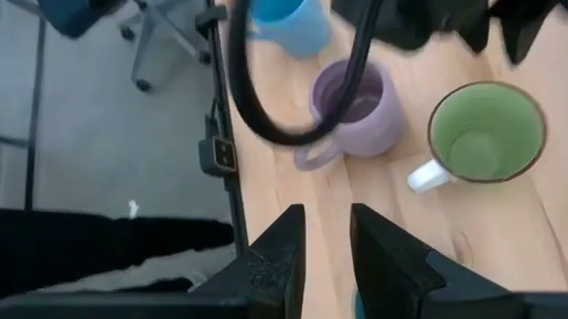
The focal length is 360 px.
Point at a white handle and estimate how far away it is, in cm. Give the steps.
Location: (424, 178)
Edge pixels: (408, 186), (444, 168)
Span in pixels = √((444 - 408)² + (186 - 168)²) = 40 px
Real span ≈ 3.8 cm
Distance from the camera = focal length × real span / span in pixels = 360 × 3.8 / 40 = 34.2 cm
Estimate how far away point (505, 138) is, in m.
0.351
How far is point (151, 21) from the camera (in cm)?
182.6
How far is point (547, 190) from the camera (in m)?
0.353
